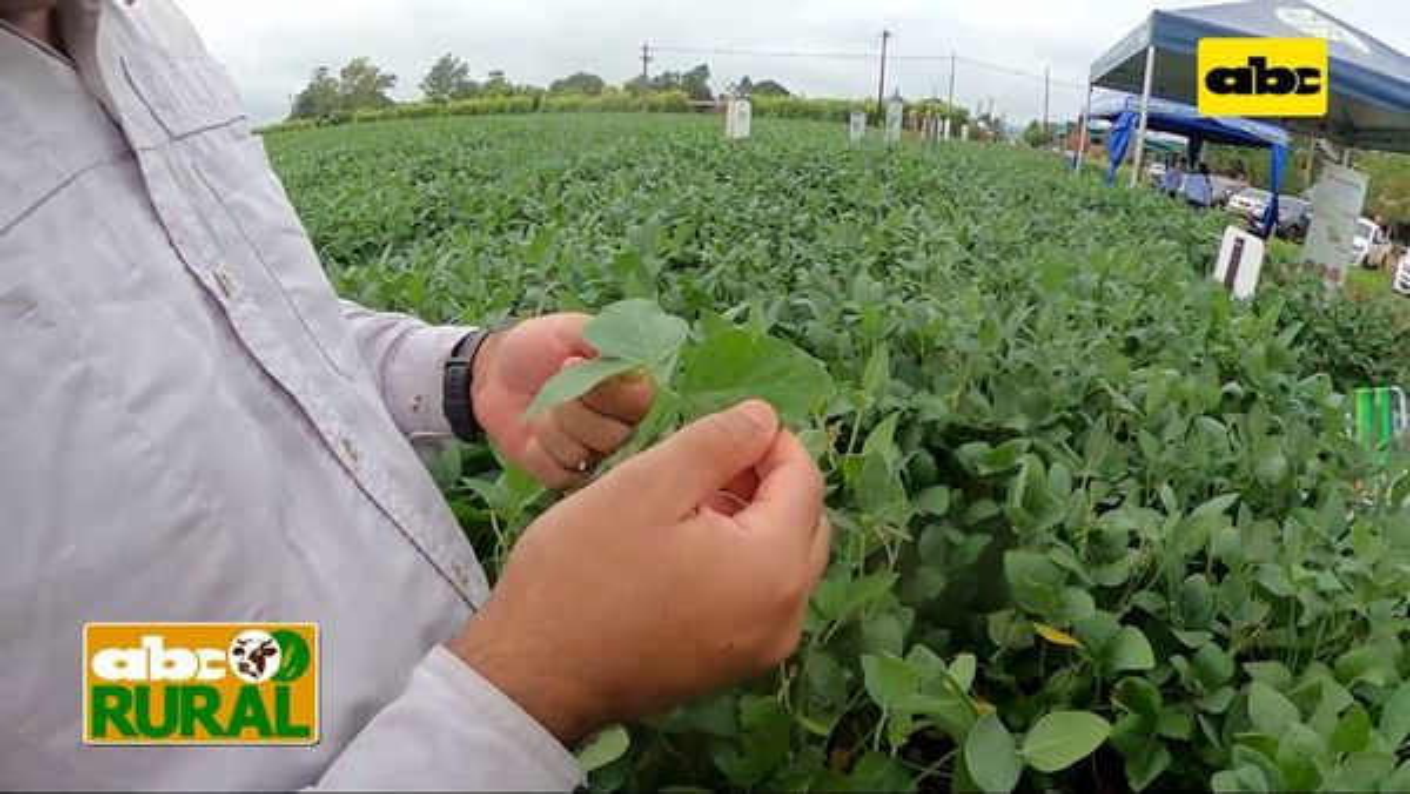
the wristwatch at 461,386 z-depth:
106.7 centimetres
